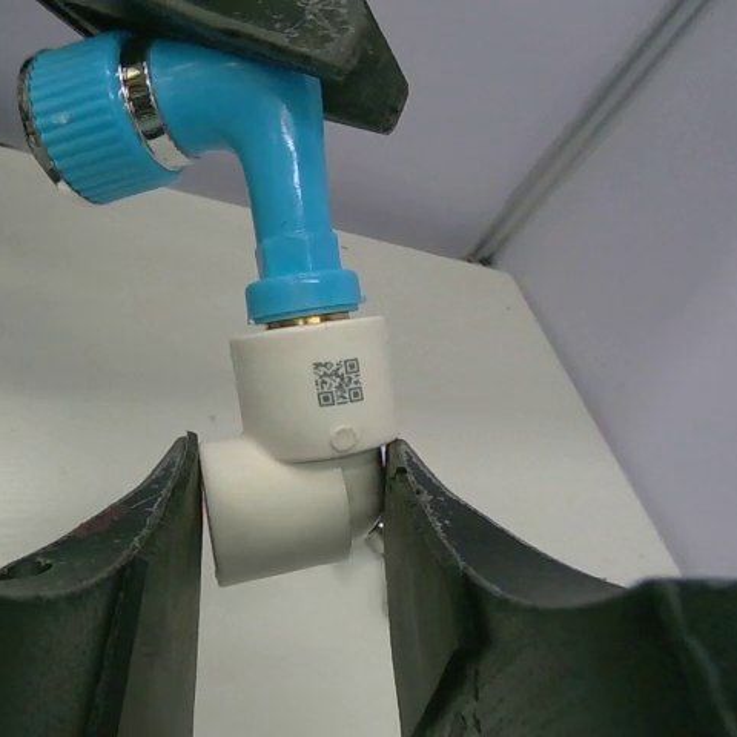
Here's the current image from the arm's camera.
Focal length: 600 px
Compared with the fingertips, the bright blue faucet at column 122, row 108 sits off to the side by 40 millimetres to the left.
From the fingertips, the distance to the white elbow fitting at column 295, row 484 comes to 14 millimetres.
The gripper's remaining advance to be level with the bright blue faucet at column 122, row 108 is 52 millimetres.
